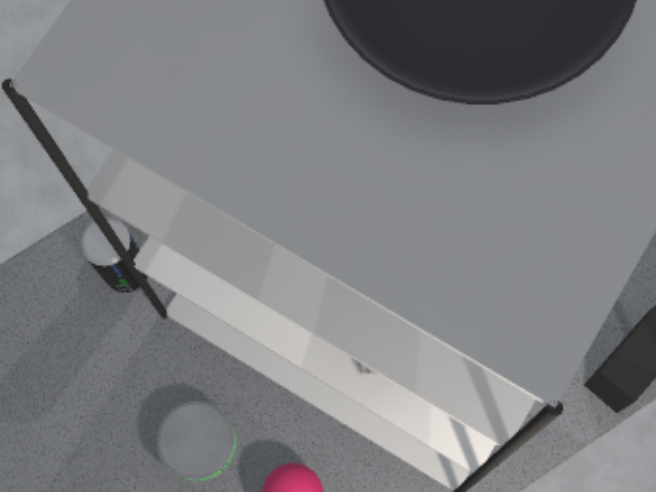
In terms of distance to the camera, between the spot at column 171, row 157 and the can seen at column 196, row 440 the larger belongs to the can seen at column 196, row 440.
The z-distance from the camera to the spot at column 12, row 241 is 2.36 m.
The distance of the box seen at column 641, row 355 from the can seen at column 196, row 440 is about 0.49 m.
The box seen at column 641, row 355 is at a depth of 1.31 m.
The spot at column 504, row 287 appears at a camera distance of 0.73 m.
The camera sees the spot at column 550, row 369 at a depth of 0.72 m.
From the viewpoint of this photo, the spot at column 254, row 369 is 1.40 m away.
